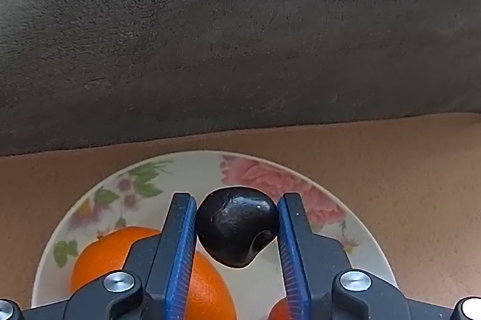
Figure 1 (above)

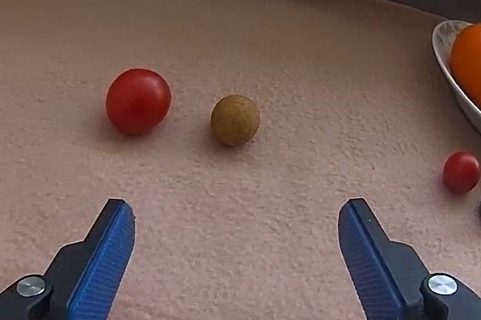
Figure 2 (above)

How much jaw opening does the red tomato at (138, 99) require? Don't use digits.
four centimetres
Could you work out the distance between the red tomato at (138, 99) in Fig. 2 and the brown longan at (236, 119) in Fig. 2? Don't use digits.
five centimetres
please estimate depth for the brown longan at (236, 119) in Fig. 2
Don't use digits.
twenty centimetres
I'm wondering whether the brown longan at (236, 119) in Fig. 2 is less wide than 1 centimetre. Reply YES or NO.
NO
